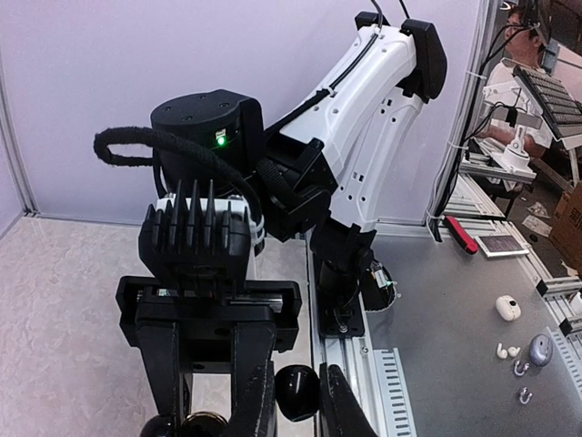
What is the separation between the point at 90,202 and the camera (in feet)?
2.226

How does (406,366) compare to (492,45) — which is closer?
(406,366)

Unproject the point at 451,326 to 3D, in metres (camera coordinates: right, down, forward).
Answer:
(0.267, 0.179, 0.474)

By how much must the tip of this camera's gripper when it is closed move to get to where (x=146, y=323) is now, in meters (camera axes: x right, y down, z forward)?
(-0.070, -0.001, 0.042)

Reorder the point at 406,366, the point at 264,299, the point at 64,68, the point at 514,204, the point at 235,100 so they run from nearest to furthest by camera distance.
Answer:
the point at 264,299 < the point at 235,100 < the point at 406,366 < the point at 64,68 < the point at 514,204

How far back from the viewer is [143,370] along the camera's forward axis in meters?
0.373

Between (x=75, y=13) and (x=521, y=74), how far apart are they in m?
0.814

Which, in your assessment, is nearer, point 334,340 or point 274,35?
point 334,340

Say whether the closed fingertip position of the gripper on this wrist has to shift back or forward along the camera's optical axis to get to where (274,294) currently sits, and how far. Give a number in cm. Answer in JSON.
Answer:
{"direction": "forward", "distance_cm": 7.4}

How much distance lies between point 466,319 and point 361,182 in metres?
0.323

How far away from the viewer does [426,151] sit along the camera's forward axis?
24.10 inches

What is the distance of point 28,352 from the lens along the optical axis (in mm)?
347

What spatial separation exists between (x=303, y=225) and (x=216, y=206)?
6.75 inches

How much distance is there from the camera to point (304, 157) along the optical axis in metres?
0.257

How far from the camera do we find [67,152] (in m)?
0.601

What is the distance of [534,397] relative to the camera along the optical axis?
34.7 centimetres

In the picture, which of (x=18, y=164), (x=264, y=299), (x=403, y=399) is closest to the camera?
(x=264, y=299)

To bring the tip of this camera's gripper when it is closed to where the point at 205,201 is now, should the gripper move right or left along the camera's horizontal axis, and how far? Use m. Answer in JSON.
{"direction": "left", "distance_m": 0.028}

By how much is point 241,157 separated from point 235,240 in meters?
0.116

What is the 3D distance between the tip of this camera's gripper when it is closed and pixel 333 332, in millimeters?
378

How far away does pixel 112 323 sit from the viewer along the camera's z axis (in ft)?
1.399

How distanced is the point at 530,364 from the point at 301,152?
51.0 cm

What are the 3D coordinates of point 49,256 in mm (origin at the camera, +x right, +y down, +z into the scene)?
(-489, 75, 518)

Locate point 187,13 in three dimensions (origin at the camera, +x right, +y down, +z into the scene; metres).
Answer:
(-0.181, -0.357, 0.459)

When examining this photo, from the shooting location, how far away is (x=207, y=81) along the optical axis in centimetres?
53.5

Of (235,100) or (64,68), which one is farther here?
(64,68)

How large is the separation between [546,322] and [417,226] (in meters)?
0.363
